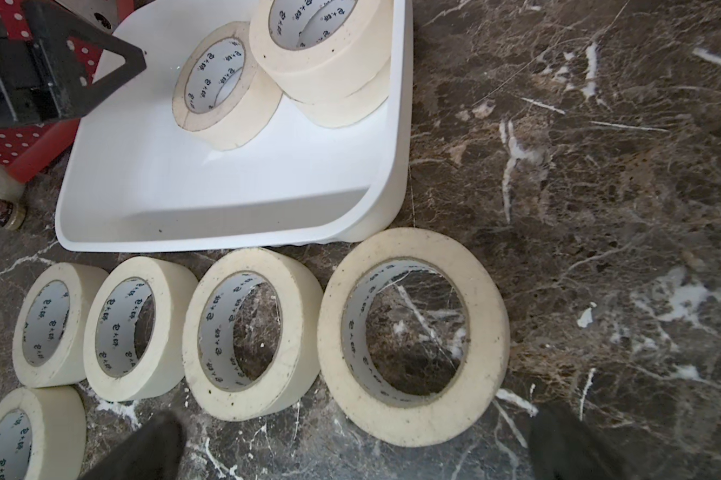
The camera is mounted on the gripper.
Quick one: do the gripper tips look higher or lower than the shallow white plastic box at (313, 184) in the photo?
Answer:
lower
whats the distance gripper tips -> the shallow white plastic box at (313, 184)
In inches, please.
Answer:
9.3 inches
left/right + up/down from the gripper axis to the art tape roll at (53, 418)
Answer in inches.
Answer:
left by 11.5 inches, down by 8.8 inches
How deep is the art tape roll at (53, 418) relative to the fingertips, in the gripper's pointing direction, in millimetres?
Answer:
164 millimetres
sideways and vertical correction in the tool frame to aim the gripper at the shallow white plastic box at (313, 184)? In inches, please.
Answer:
left by 1.7 inches, down by 1.1 inches
